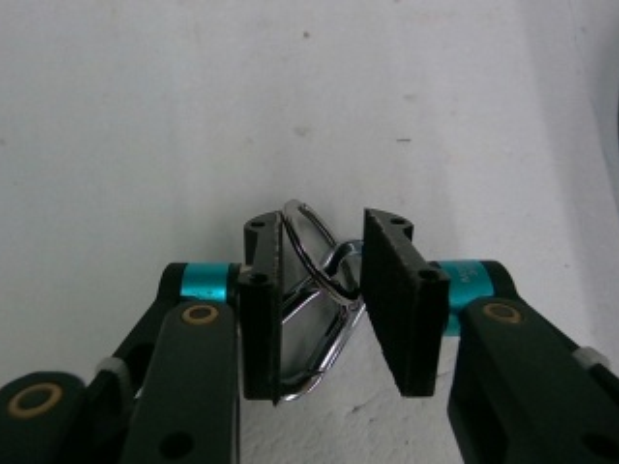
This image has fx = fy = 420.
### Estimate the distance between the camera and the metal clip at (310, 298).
roughly 3.9 inches

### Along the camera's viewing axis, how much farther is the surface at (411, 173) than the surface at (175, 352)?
roughly 2.9 inches

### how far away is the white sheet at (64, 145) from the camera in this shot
roughly 4.2 inches

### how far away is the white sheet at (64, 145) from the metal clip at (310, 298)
roughly 3.0 inches

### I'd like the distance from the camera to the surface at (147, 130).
roughly 4.4 inches

